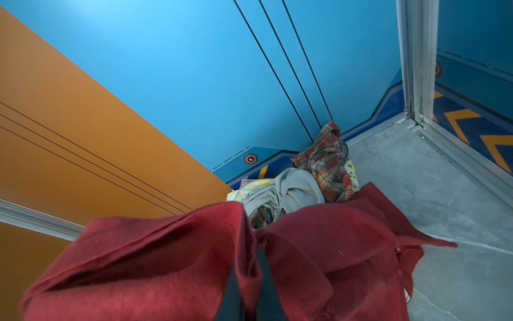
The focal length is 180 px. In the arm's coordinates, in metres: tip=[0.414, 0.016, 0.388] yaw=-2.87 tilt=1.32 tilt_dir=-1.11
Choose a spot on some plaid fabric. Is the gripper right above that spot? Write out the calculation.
Plaid fabric: at (323, 159)
Where the gripper would land: (372, 320)
Gap right in the image ≈ 0.028 m (measured parallel to the ground, though from here the point appears left of the landing spot)
Gap up in the image ≈ 0.251 m
Image right, in the arm's axes = (cos(yaw), sin(yaw)) = (cos(-2.87), sin(-2.87)) = (-0.963, -0.268)
Image up, in the arm's axes = (-sin(yaw), cos(yaw)) = (0.268, -0.963)
Move = gap right · image right + gap up · image up = 0.028 · (-0.963, -0.268) + 0.251 · (0.268, -0.963) = (0.040, -0.249) m
Target = tip + move = (0.414, 0.016) + (0.040, -0.249) = (0.454, -0.233) m
Length of the move = √(0.040² + (-0.249)²) = 0.252 m
Lined up (within 0.02 m)? 0.252 ≥ 0.02, so no
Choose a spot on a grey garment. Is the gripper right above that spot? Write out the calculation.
Grey garment: at (294, 191)
Where the gripper would land: (372, 320)
Gap right in the image ≈ -0.051 m
Gap up in the image ≈ 0.199 m
Image right, in the arm's axes = (cos(yaw), sin(yaw)) = (cos(-2.87), sin(-2.87)) = (-0.963, -0.268)
Image up, in the arm's axes = (-sin(yaw), cos(yaw)) = (0.268, -0.963)
Move = gap right · image right + gap up · image up = -0.051 · (-0.963, -0.268) + 0.199 · (0.268, -0.963) = (0.102, -0.178) m
Target = tip + move = (0.414, 0.016) + (0.102, -0.178) = (0.516, -0.162) m
Length of the move = √(0.102² + (-0.178)²) = 0.205 m
Lined up (within 0.02 m)? 0.205 ≥ 0.02, so no
